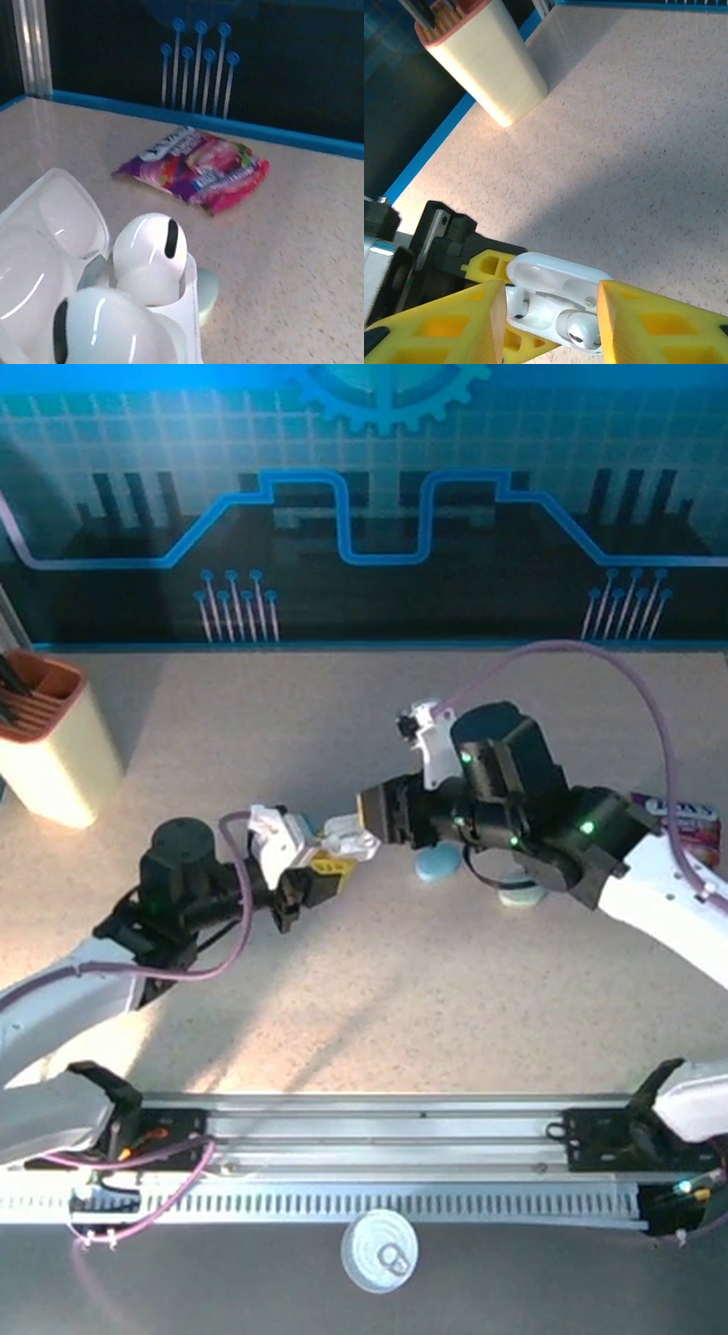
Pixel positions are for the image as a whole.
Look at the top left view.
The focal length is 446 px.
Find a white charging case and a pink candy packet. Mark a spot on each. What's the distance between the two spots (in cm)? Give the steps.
White charging case: at (15, 295), depth ≈ 6.0 cm
Pink candy packet: at (197, 170), depth ≈ 50.6 cm
Difference across the image ≈ 13.4 cm
Depth difference = 50.6 - 6.0 = 44.6 cm
Straight-line distance = √(difference across the image² + depth difference²) = √(13.4² + 44.6²) = 46.6 cm
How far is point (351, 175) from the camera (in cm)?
56.5
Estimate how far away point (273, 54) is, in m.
0.65
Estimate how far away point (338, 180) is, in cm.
55.2
